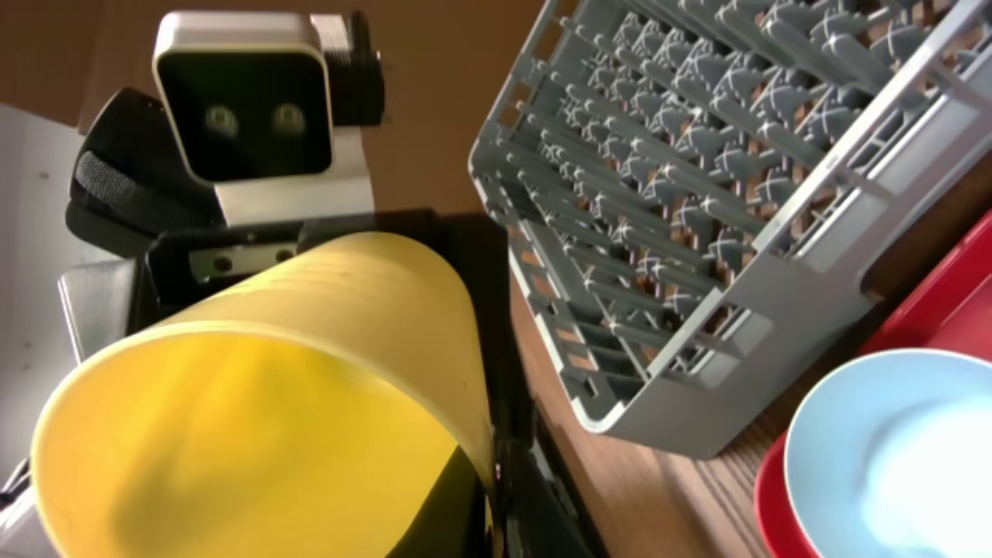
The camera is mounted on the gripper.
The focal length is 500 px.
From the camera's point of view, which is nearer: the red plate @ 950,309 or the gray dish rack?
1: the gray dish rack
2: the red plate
2
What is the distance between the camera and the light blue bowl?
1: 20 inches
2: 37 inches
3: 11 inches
3
